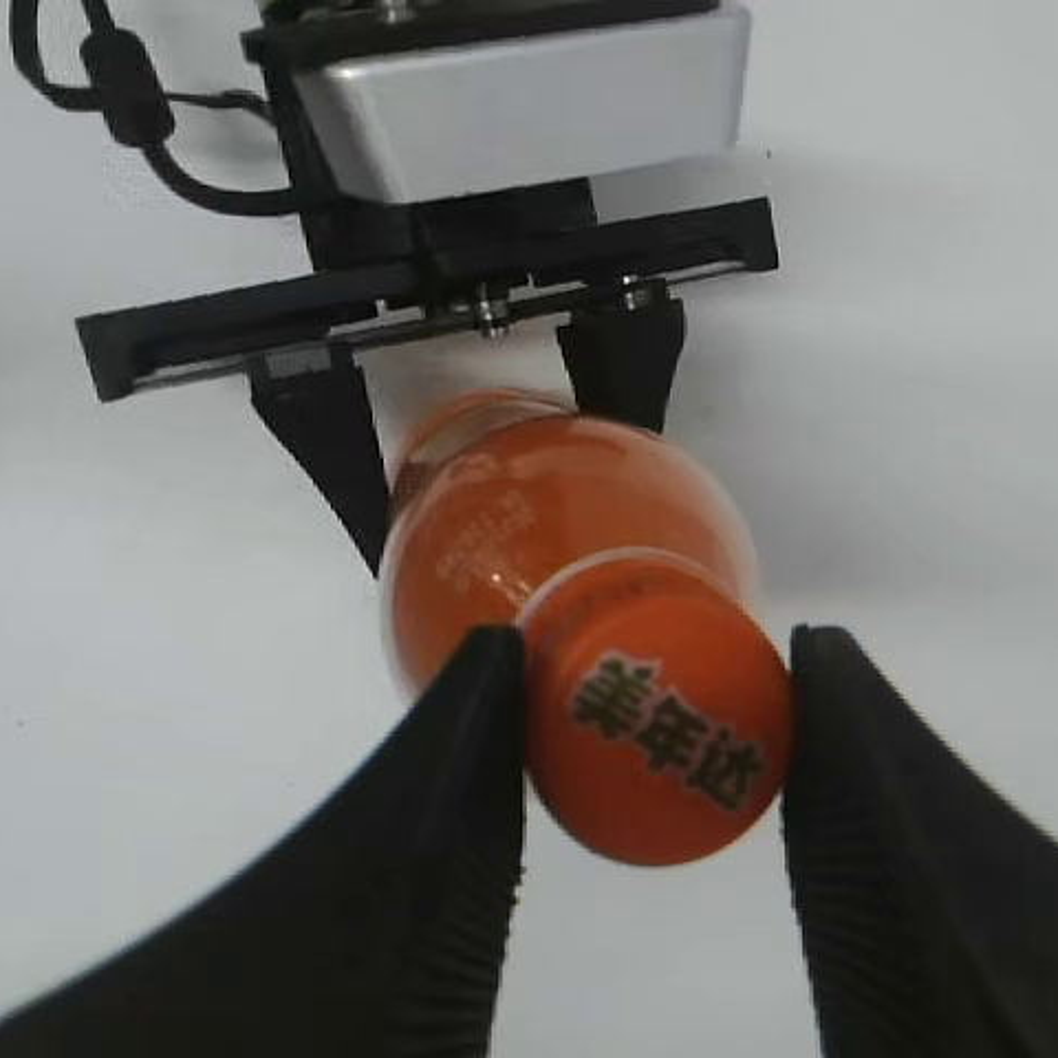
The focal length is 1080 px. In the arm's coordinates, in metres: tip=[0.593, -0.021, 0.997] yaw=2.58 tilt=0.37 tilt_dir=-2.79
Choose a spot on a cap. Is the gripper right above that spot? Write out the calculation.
Cap: at (655, 728)
Where the gripper would land: (660, 715)
Error right in the image ≈ -0.004 m
Error up in the image ≈ 0.004 m
Image right, in the arm's axes = (cos(yaw), sin(yaw)) = (cos(2.58), sin(2.58)) = (-0.846, 0.533)
Image up, in the arm's axes = (-sin(yaw), cos(yaw)) = (-0.533, -0.846)
Move = error right * image right + error up * image up = -0.004 * (-0.846, 0.533) + 0.004 * (-0.533, -0.846) = (0.001, -0.006) m
New position = tip + move = (0.593, -0.021) + (0.001, -0.006) = (0.594, -0.027) m
Distance to move = sqrt(0.001^2 + (-0.006)^2) = 0.006 m
Lined up (within 0.02 m)? 0.006 < 0.02, so yes
